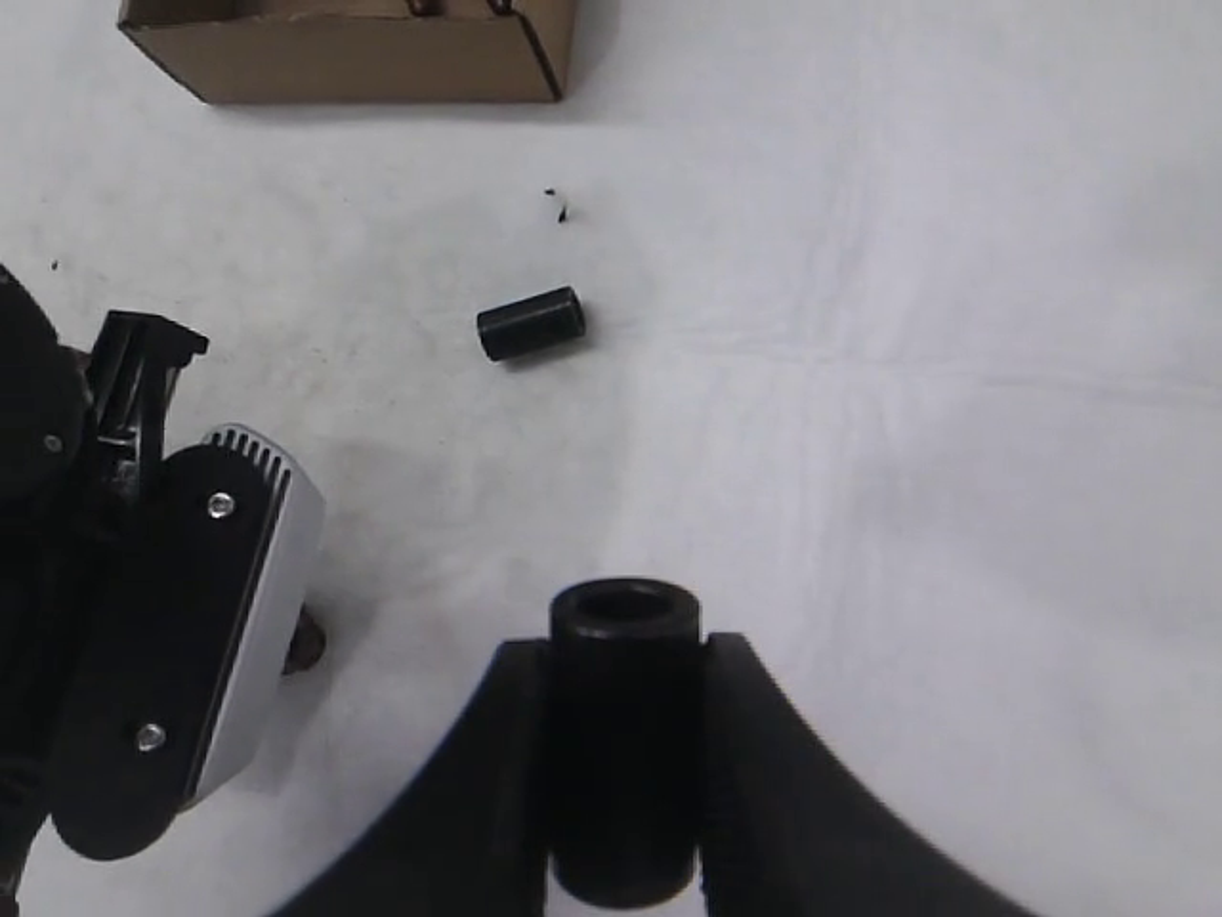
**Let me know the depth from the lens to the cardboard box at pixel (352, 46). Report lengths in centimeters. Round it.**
The cardboard box at pixel (352, 46) sits about 32 centimeters away.

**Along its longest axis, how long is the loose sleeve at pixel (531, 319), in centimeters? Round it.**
4 centimeters.

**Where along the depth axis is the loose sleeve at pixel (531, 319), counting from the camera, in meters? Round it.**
That's 0.31 meters.

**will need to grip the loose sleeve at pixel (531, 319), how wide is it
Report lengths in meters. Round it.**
My estimate is 0.02 meters.

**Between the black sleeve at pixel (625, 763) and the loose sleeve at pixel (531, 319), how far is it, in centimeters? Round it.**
It comes to 22 centimeters.

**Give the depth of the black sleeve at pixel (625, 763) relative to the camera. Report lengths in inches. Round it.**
The depth is 4 inches.

